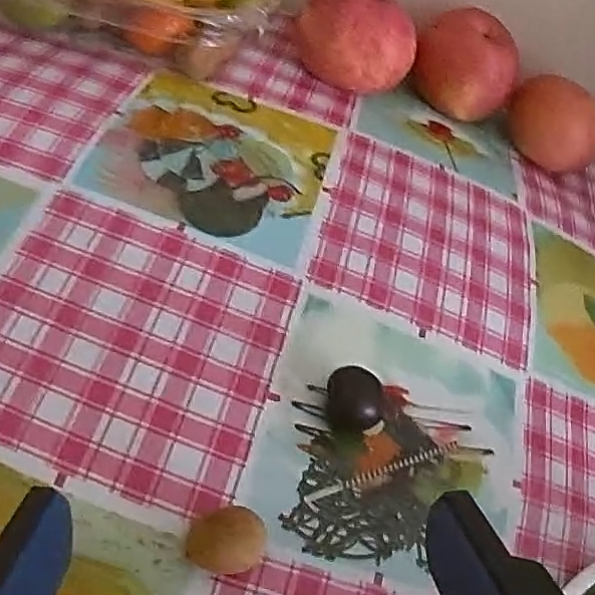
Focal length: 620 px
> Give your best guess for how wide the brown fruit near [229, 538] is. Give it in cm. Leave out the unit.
2.7
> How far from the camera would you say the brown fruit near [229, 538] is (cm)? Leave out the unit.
19.5
